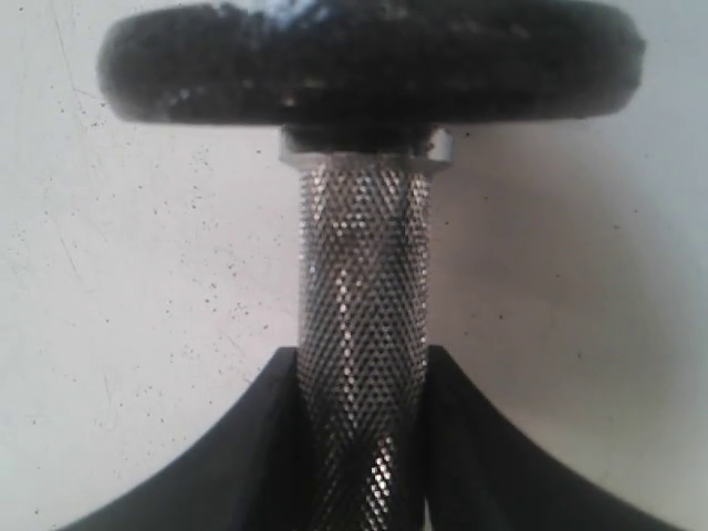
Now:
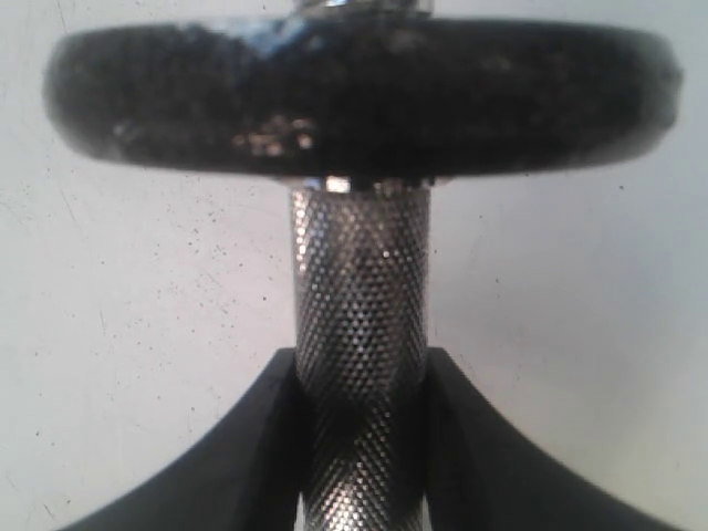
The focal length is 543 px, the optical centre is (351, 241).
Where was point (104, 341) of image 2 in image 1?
[107, 410]
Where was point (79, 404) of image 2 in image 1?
[79, 480]
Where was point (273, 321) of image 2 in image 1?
hidden
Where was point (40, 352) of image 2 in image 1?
[34, 417]
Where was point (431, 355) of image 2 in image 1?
on the gripper
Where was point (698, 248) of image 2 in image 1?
out of view
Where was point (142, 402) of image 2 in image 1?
hidden
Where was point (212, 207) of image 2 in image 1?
[233, 256]
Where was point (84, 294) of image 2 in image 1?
[83, 355]
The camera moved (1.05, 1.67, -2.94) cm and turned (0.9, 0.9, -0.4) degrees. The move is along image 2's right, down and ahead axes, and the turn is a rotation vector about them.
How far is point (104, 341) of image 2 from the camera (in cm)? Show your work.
Same point in image 1: (107, 410)
Lens distortion: small
Corrected for the turn = (107, 410) rotated by (-0.9, -0.9, 0.4) degrees = (94, 419)
Disparity in y = 419 - 341 = 78 px
Pixels from centre = 419 - 241 = 178 px
Depth = (focal length * move down - pixels from centre * move ahead) / disparity = (543 * 1.67 - 178 * (-2.94)) / 78 = (906.81 - (-523.32)) / 78 = 1430.13 / 78 = 18.3 cm
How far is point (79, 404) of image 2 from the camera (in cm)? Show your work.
Same point in image 1: (79, 480)
Lens distortion: small
Corrected for the turn = (79, 480) rotated by (-0.9, -0.9, 0.4) degrees = (65, 490)
Disparity in y = 490 - 404 = 86 px
Pixels from centre = 490 - 241 = 249 px
Depth = (focal length * move down - pixels from centre * move ahead) / disparity = (543 * 1.67 - 249 * (-2.94)) / 86 = (906.81 - (-732.06)) / 86 = 1638.87 / 86 = 19.1 cm
